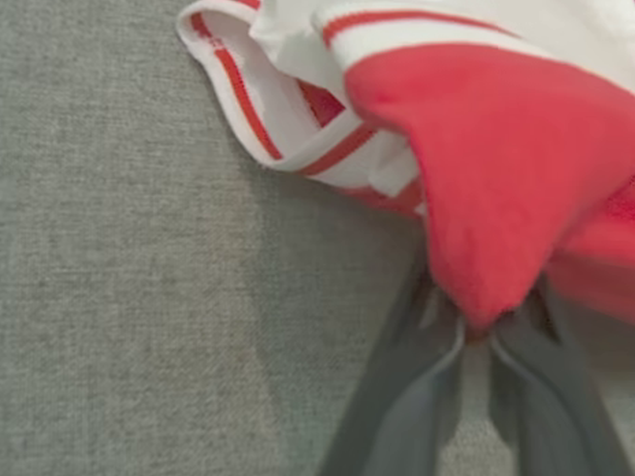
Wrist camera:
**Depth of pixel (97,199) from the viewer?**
~16.1 centimeters

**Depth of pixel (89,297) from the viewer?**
~15.0 centimeters

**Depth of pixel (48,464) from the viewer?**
~13.4 centimeters

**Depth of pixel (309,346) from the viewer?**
~15.5 centimeters

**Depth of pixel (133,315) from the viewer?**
~15.0 centimeters

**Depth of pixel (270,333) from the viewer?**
~15.4 centimeters

